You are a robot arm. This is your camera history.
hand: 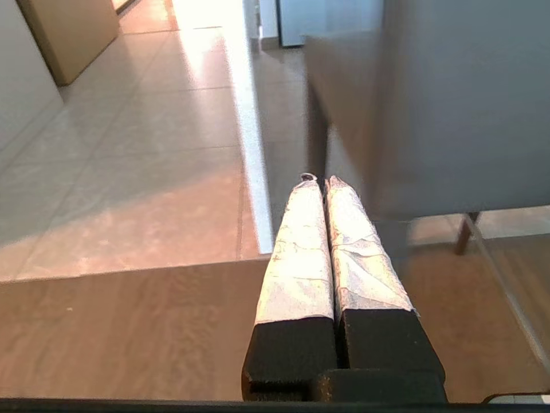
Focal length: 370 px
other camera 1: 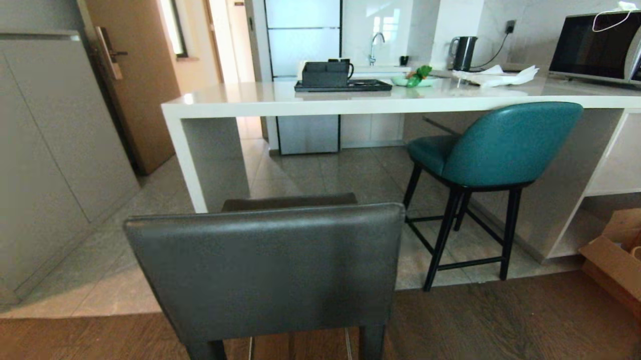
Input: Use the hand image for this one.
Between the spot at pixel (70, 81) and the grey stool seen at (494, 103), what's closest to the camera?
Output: Weighing the spot at pixel (70, 81) against the grey stool seen at (494, 103) for camera distance, the nearer is the grey stool seen at (494, 103).
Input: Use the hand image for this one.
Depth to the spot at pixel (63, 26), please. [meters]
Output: The spot at pixel (63, 26) has a depth from the camera of 2.14 metres.
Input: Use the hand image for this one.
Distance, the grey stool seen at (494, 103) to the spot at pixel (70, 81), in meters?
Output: Measured in 3D, the distance from the grey stool seen at (494, 103) to the spot at pixel (70, 81) is 2.39 metres.
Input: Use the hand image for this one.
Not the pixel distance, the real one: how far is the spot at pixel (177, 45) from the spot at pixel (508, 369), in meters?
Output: The spot at pixel (508, 369) lies at a distance from the spot at pixel (177, 45) of about 2.62 metres.
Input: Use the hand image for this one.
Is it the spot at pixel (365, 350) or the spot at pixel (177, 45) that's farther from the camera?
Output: Between the spot at pixel (177, 45) and the spot at pixel (365, 350), the one that lies farther from the camera is the spot at pixel (177, 45).
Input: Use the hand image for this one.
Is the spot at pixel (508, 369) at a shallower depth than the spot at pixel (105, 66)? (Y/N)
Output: Y.
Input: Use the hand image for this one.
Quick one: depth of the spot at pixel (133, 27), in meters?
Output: The picture puts the spot at pixel (133, 27) at a depth of 3.03 metres.
